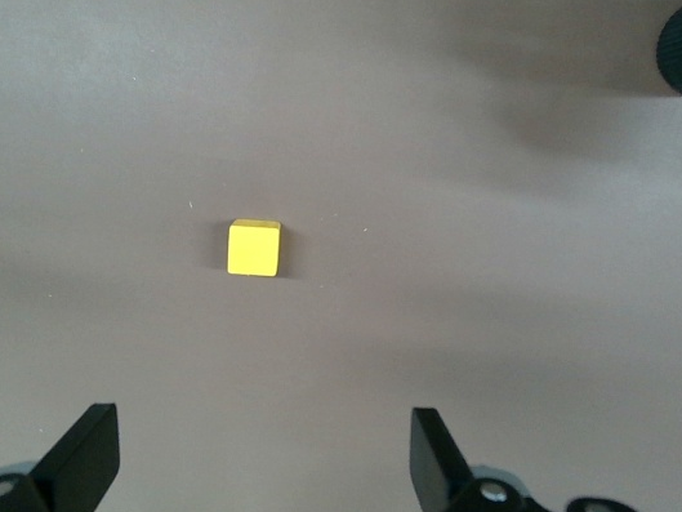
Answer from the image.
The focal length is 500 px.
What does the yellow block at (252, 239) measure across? around 2.0 inches
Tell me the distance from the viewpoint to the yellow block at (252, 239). around 19.7 inches
